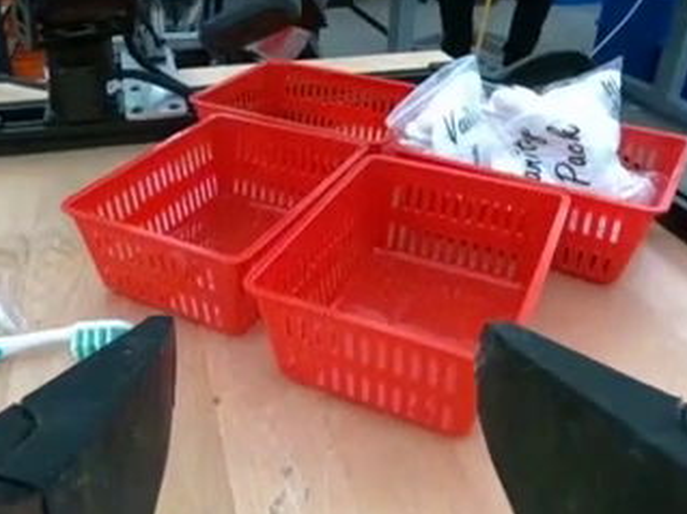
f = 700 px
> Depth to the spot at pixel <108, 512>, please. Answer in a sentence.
From the look of it, the spot at pixel <108, 512> is 7.2cm from the camera.
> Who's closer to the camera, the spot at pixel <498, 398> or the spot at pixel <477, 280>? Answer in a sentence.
Of the spot at pixel <477, 280> and the spot at pixel <498, 398>, the one nearer the lens is the spot at pixel <498, 398>.
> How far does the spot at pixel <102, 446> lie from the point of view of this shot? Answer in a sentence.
Measured from the camera, the spot at pixel <102, 446> is 6.9cm away.
